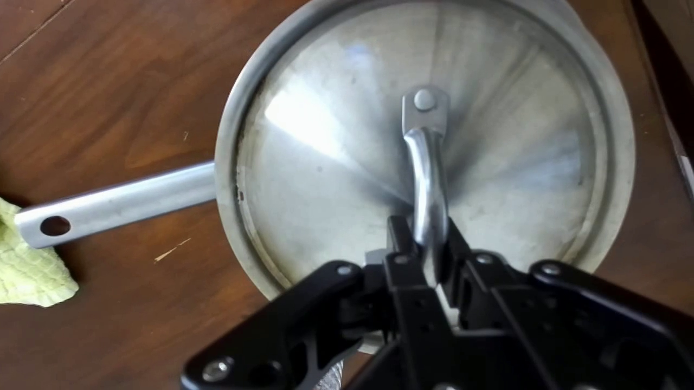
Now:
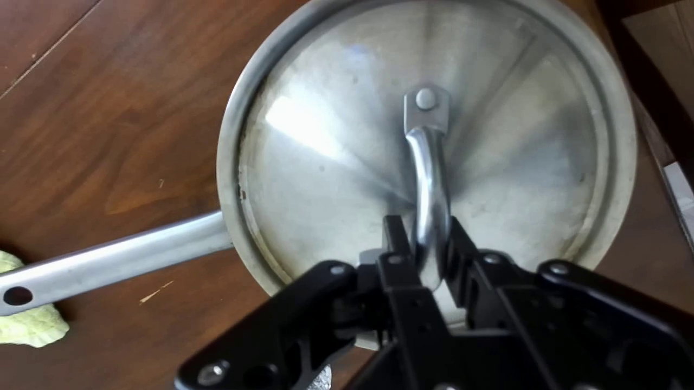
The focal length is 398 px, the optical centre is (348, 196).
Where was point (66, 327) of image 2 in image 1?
[76, 286]
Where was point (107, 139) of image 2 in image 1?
[132, 89]
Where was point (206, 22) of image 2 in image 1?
out of view
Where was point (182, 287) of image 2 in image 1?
[200, 245]
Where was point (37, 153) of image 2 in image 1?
[58, 101]
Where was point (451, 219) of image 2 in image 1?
moved
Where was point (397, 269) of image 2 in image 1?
on the gripper
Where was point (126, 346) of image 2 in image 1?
[137, 308]
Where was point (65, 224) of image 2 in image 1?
[83, 178]
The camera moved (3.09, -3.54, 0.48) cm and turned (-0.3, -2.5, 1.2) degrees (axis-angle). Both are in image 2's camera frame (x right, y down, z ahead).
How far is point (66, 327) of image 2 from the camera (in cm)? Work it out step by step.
Match in image 1: (76, 286)
Lens distortion: small
With the camera's turn undone = (76, 286) rotated by (0.3, 2.5, -1.2) degrees = (103, 287)
Parallax in y = 287 - 327 = -40 px
Pixels from centre = 287 - 196 = 91 px
Depth = (focal length · move down - pixels from centre · move ahead) / parallax = (398 · (-3.54) - 91 · 0.48) / (-40) = (-1408.92 - 43.68) / (-40) = -1452.6 / (-40) = 36.3 cm
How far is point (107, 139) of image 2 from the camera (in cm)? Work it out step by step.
Match in image 1: (132, 89)
Lens distortion: small
With the camera's turn undone = (132, 89) rotated by (0.3, 2.5, -1.2) degrees = (152, 93)
Parallax in y = 93 - 139 = -46 px
Pixels from centre = 93 - 196 = -103 px
Depth = (focal length · move down - pixels from centre · move ahead) / parallax = (398 · (-3.54) - (-103) · 0.48) / (-46) = (-1408.92 - (-49.44)) / (-46) = -1359.48 / (-46) = 29.6 cm
